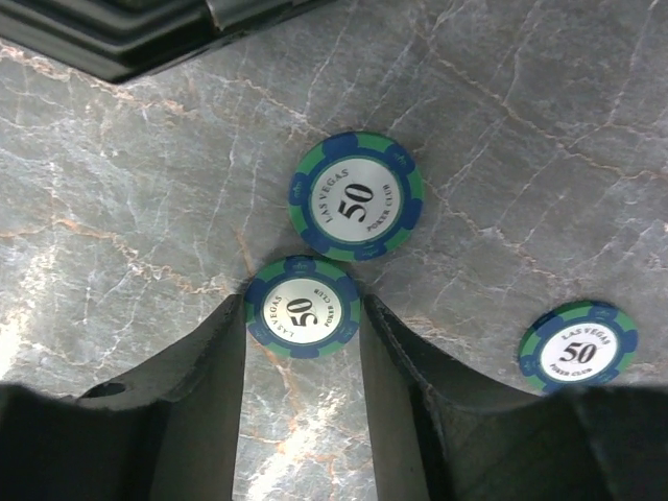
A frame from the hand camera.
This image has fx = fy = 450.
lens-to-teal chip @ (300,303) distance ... 14.7 centimetres
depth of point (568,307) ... 15.6 centimetres
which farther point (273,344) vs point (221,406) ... point (273,344)
